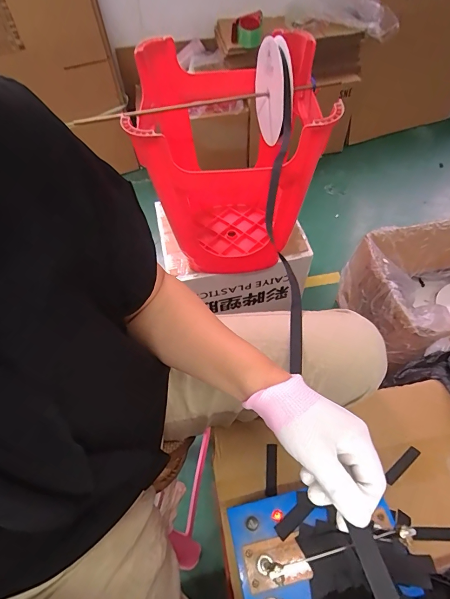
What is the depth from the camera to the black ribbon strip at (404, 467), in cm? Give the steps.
Opposite edges: (417, 449), (386, 482)
Actual size across the view ≈ 6.7 cm
Size in pixels = sqrt((417 - 386)^2 + (482 - 449)^2) = 45 px
Focal length ≈ 350 px
Depth = focal length * actual size / size in pixels = 350 * 6.7 / 45 = 52.1 cm
